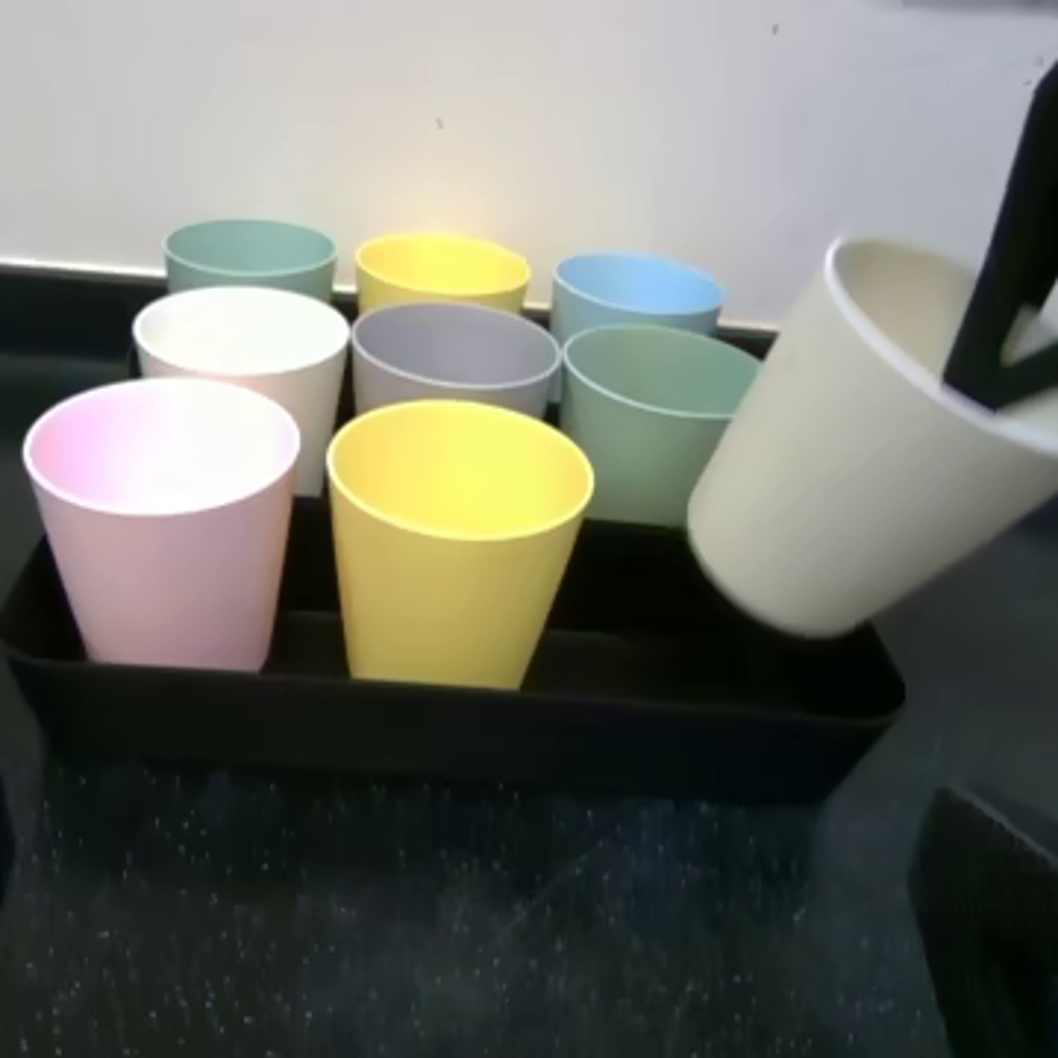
If the arm is centered on the pink cup at (160, 454) and needs to be centered on the green cup at (656, 380), does it move left or right in the camera view?
Right
Tap the pink cup at (160, 454) on its side farthest from the yellow cup at (462, 480). Does it scoot left or right as the camera sees it?
Right
To give the green cup at (656, 380) more sideways clearance from the yellow cup at (462, 480), which way should the green cup at (656, 380) be slid in the image, left or right?
Right
